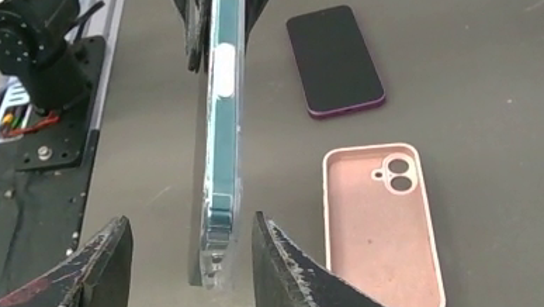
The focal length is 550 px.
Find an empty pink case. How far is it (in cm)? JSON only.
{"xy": [385, 228], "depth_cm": 41.0}
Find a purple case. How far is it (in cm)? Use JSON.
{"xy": [335, 61], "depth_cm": 53.4}
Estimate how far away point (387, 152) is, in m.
0.454
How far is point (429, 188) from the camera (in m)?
0.427
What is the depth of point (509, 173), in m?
0.418
